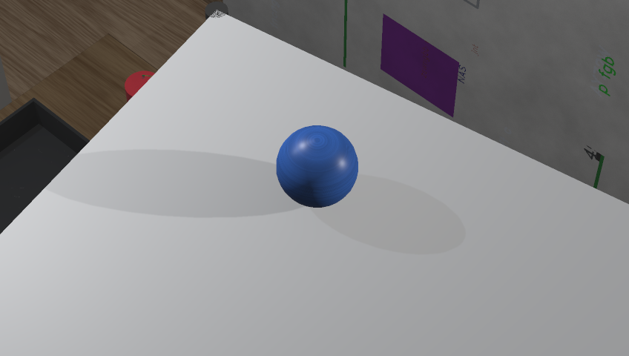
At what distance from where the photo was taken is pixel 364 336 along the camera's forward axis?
0.662 m

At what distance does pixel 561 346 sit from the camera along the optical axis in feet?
2.161

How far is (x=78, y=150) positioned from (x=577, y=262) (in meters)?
0.814

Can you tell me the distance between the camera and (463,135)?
29.00 inches

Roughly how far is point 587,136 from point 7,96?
843 millimetres

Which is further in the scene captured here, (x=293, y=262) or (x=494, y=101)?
(x=494, y=101)

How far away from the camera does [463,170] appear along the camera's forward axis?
72.2 cm

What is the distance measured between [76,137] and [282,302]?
76.5cm

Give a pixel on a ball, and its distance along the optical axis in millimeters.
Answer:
(317, 166), 679 millimeters

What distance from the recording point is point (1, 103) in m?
1.878

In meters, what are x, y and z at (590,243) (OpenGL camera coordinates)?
(0.132, -0.031, -0.694)

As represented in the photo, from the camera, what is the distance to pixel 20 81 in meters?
2.509

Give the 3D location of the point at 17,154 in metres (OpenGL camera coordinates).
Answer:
(-0.292, 0.023, -1.424)

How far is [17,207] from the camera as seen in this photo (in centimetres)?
138.4

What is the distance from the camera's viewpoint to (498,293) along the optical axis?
677 millimetres

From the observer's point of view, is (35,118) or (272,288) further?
(35,118)

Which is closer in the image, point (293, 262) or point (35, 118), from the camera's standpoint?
point (293, 262)

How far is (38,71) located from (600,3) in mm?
1485
